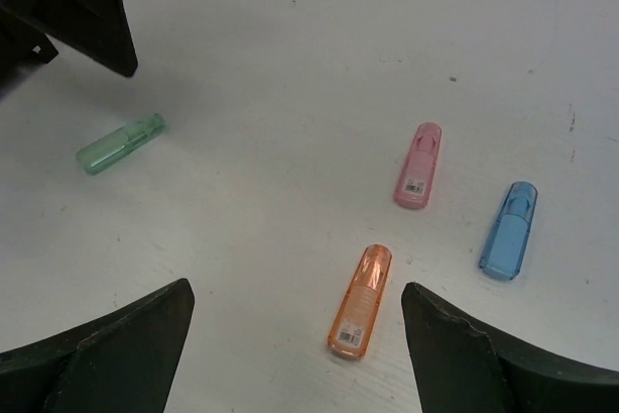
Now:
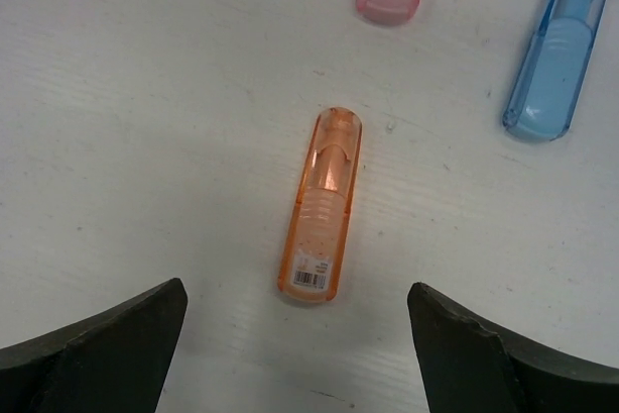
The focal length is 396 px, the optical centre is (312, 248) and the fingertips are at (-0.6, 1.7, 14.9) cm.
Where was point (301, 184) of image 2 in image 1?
[351, 283]
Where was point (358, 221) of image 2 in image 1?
[384, 313]
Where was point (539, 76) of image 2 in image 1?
[498, 241]
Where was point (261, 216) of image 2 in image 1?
[323, 301]
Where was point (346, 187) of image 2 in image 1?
[379, 288]
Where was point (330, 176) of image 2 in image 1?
[370, 279]
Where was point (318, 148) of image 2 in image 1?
[364, 264]
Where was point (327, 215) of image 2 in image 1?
[365, 300]
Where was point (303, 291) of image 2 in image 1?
[344, 345]
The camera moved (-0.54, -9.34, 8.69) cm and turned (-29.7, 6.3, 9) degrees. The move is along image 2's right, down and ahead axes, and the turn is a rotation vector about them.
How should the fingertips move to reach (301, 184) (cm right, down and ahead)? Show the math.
In image 1: (351, 283)
Lens distortion: small
With the camera's turn undone = (351, 283) rotated by (29.7, -6.3, -9) degrees = (296, 64)
Parallax in y = 64 - 184 = -120 px
Pixels from centre = 64 - 248 = -184 px
Depth = (focal length * move down - pixels from centre * move ahead) / parallax = (396 * (-9.34) - (-184) * 8.69) / (-120) = (-3698.64 - (-1598.96)) / (-120) = -2099.68 / (-120) = 17.5 cm
Right of the camera = (x - centre x) * depth / focal length = (301 - 312) * 17.5 / 396 = -0.5 cm
Down from the camera = (y - centre y) * depth / focal length = (184 - 248) * 17.5 / 396 = -2.8 cm
Offset = (right, down, depth) - fingertips = (-0.5, -2.8, 17.5) - (-0.6, 1.7, 14.9) = (0.1, -4.5, 2.6) cm
Is that point where the fingertips would close? no
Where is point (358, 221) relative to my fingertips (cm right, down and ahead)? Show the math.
In image 1: (384, 313)
Lens distortion: small
With the camera's turn undone = (384, 313) rotated by (29.7, -6.3, -9) degrees = (334, 93)
Parallax in y = 93 - 221 = -128 px
Pixels from centre = 93 - 248 = -155 px
Depth = (focal length * move down - pixels from centre * move ahead) / parallax = (396 * (-9.34) - (-155) * 8.69) / (-128) = (-3698.64 - (-1346.95)) / (-128) = -2351.69 / (-128) = 18.4 cm
Right of the camera = (x - centre x) * depth / focal length = (358 - 312) * 18.4 / 396 = 2.1 cm
Down from the camera = (y - centre y) * depth / focal length = (221 - 248) * 18.4 / 396 = -1.3 cm
Offset = (right, down, depth) - fingertips = (2.1, -1.3, 18.4) - (-0.6, 1.7, 14.9) = (2.7, -3.0, 3.5) cm
Is that point where the fingertips would close? no
